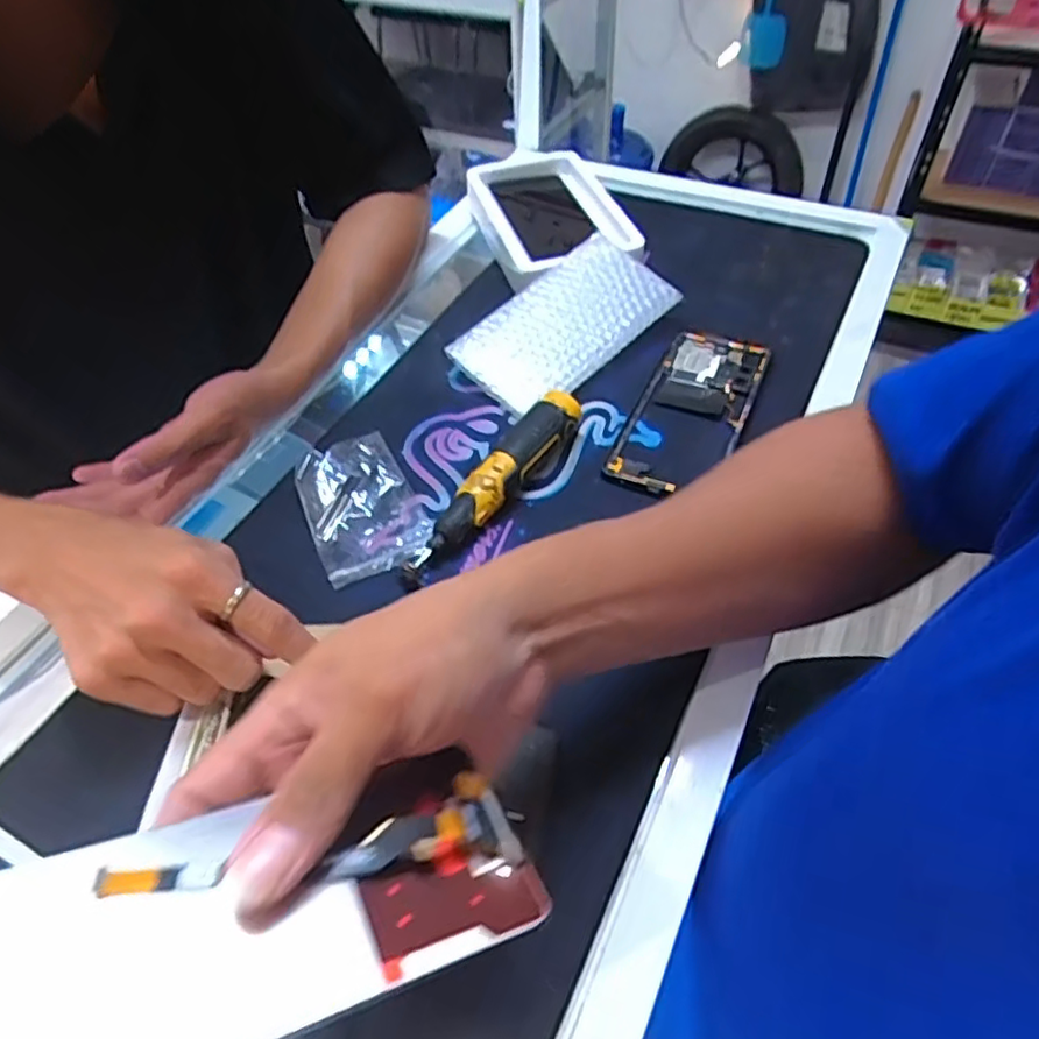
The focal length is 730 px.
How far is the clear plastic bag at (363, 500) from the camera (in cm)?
45.5
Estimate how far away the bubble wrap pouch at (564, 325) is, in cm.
54.1
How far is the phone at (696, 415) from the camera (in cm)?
50.6
